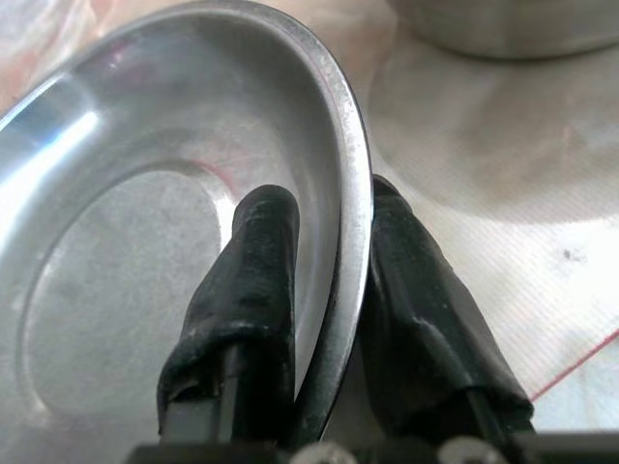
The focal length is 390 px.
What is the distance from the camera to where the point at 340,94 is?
0.086m

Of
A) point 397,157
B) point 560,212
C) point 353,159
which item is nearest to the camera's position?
point 353,159

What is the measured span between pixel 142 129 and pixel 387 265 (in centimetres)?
14.0

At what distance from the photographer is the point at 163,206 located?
14.3cm

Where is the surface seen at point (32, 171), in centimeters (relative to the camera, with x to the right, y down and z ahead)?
(-12.0, -2.4, 16.8)

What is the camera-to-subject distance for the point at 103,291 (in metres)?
0.137

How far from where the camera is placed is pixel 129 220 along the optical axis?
0.148 meters

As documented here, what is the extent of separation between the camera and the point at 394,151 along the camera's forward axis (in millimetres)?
125

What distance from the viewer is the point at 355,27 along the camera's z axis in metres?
0.153

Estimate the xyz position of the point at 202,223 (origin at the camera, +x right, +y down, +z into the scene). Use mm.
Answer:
(-36, -1, 130)

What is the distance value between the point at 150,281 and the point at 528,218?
0.374 feet

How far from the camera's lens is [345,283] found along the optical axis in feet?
0.211

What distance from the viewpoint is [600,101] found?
0.103 metres

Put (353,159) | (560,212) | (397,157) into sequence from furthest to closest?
(397,157), (560,212), (353,159)

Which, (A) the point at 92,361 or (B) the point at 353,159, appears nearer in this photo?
(B) the point at 353,159

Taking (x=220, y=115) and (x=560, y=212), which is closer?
(x=560, y=212)

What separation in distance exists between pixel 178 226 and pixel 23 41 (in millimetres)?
280

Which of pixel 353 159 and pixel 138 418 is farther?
pixel 138 418

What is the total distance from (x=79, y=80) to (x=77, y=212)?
0.180 feet

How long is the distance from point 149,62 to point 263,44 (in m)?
0.062

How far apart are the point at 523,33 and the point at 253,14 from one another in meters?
0.075

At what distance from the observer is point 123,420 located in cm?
11.2

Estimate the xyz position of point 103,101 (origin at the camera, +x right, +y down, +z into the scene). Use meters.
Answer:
(-0.087, -0.053, 0.164)
